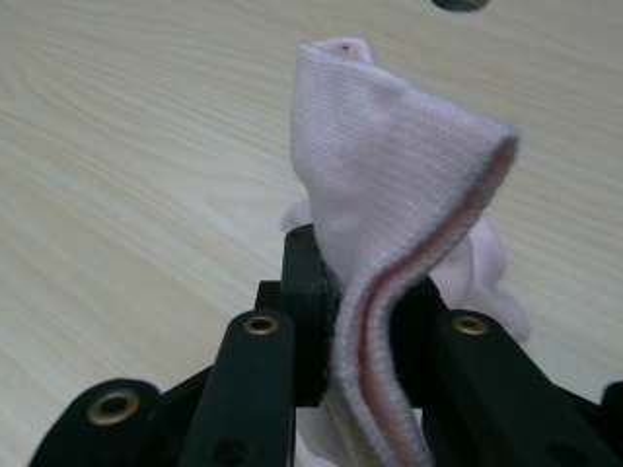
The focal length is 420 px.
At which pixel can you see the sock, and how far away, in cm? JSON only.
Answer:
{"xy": [386, 195], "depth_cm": 7.6}

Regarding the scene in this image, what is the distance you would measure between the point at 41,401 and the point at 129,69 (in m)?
0.246

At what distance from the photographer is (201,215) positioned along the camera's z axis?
0.837 feet

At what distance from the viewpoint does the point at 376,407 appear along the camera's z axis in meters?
0.077

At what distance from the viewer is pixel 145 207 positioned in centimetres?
26.0

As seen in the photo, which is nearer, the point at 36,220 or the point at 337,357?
the point at 337,357

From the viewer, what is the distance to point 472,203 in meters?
0.067

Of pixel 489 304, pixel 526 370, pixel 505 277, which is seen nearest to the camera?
pixel 526 370

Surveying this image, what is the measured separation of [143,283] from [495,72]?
274mm

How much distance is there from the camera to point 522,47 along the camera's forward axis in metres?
0.314

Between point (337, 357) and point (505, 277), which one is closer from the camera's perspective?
point (337, 357)

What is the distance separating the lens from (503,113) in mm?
281

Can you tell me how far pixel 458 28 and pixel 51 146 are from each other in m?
0.315

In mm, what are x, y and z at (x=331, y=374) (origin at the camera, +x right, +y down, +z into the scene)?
(4, 27, 81)

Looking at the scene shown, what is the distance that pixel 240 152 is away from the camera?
0.278 meters

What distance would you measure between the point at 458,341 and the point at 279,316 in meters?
0.030

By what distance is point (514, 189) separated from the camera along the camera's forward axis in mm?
251

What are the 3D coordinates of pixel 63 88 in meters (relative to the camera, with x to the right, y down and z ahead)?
(-0.192, -0.112, 0.322)
